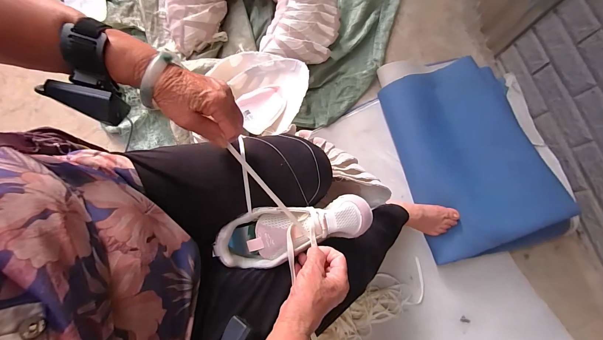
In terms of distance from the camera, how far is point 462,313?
2.426 ft

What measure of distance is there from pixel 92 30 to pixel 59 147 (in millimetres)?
178

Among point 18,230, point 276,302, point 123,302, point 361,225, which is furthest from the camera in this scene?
point 361,225

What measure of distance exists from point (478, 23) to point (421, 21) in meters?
0.202

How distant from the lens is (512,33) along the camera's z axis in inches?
34.31

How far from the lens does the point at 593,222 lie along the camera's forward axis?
2.457 feet

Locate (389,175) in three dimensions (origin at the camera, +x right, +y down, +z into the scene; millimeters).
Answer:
(266, 16, 819)

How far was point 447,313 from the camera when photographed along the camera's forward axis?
74.7 cm

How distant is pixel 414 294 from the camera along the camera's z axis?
0.729 meters

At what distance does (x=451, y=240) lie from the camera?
0.720m

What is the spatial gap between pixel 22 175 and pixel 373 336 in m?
0.821

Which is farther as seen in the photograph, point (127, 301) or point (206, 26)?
point (206, 26)

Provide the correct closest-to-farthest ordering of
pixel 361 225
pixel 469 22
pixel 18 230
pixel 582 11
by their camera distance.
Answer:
pixel 18 230 → pixel 361 225 → pixel 582 11 → pixel 469 22

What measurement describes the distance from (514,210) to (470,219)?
0.111 metres

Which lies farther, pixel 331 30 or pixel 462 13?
pixel 462 13

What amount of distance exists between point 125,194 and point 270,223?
0.599 ft

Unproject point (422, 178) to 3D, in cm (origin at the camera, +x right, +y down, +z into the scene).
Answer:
(35.4, 2.4, 79.3)

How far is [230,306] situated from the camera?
1.125 feet

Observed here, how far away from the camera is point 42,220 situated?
0.194 m

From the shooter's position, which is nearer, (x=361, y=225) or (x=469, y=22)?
(x=361, y=225)

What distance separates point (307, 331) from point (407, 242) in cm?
57.0

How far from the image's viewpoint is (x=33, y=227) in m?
0.187

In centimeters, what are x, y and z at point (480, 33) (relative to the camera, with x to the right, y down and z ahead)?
(62.8, -47.9, 95.3)
